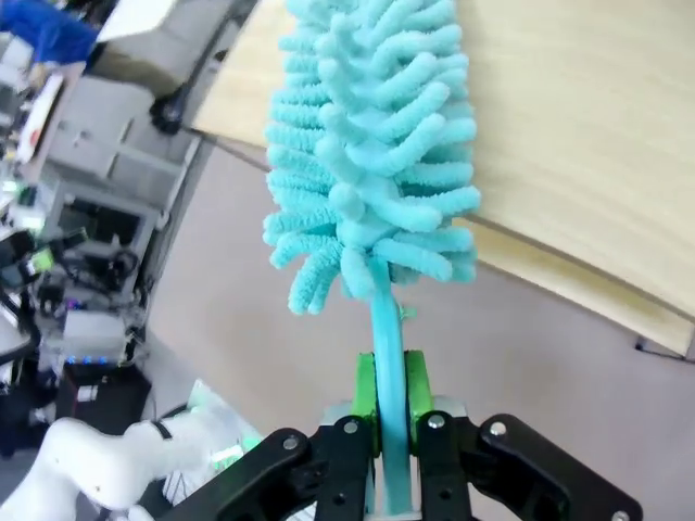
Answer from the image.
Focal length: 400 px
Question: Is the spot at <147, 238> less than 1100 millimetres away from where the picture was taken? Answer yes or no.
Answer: no

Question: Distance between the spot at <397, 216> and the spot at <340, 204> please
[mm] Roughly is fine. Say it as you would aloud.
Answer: seventeen millimetres

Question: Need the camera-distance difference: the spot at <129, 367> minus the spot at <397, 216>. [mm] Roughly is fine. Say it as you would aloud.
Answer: one thousand seven hundred seventy-seven millimetres

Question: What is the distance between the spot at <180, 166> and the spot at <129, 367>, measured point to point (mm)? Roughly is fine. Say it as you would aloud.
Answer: one thousand one hundred eighteen millimetres

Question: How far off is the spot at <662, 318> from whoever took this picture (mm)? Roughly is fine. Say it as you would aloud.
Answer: two hundred thirty-nine millimetres

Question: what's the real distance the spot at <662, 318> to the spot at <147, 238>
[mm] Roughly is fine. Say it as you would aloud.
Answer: two thousand sixty-seven millimetres

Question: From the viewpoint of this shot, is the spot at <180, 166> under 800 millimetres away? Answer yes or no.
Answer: no

